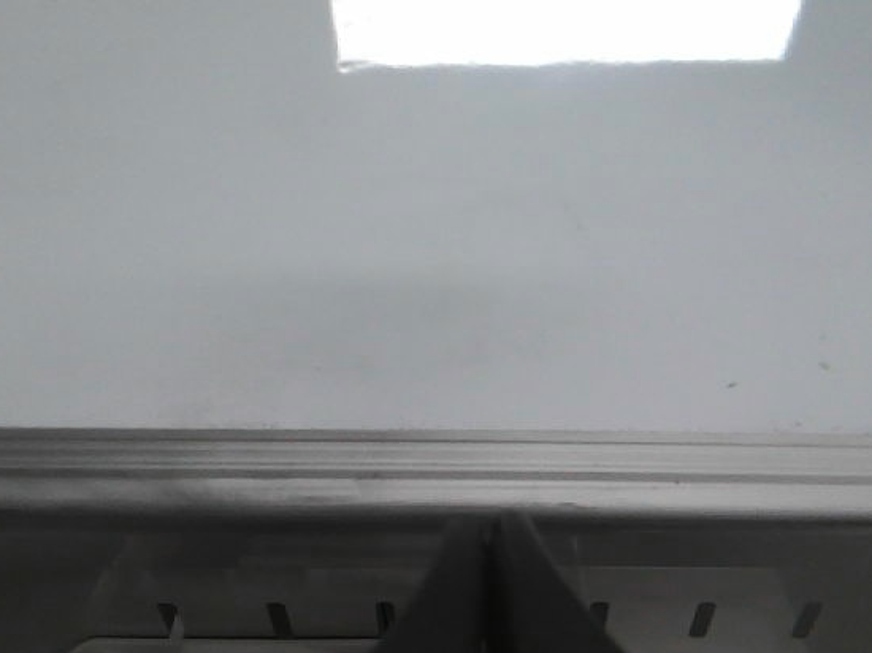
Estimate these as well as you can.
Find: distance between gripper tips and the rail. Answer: about 78 millimetres
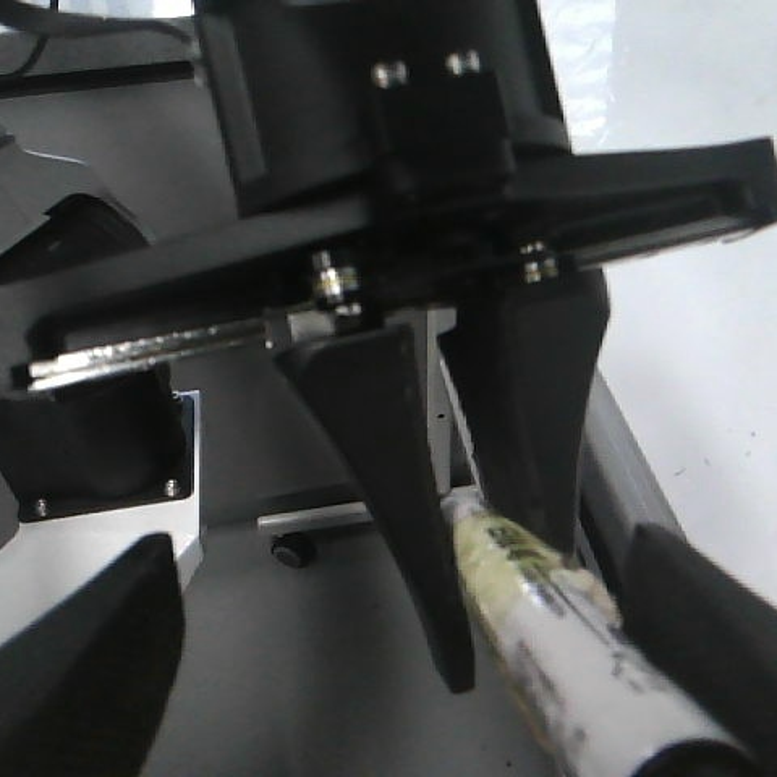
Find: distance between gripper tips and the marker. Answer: about 25 millimetres
